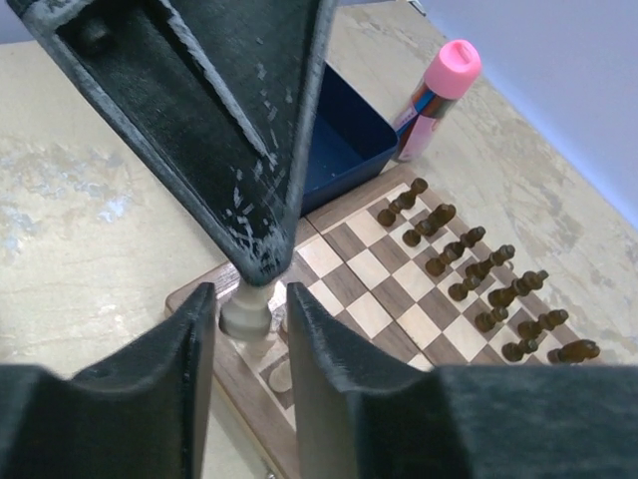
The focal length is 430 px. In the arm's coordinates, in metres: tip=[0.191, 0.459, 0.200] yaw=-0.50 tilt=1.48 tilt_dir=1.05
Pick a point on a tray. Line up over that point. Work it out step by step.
Tray: pixel (343, 140)
Where the gripper would land: (250, 290)
Gap right in the image ~ 0.137 m
Gap up in the image ~ 0.287 m
Image right, in the arm's axes = (cos(yaw), sin(yaw)) = (cos(-0.50), sin(-0.50)) = (0.878, -0.479)
Image up, in the arm's axes = (-sin(yaw), cos(yaw)) = (0.479, 0.878)
Move = gap right * image right + gap up * image up = 0.137 * (0.878, -0.479) + 0.287 * (0.479, 0.878) = (0.258, 0.186) m
New position = tip + move = (0.191, 0.459) + (0.258, 0.186) = (0.449, 0.645) m
Distance to move = sqrt(0.258**2 + 0.186**2) = 0.318 m
Lined up to begin with (within 0.02 m)? 0.318 >= 0.02, so no
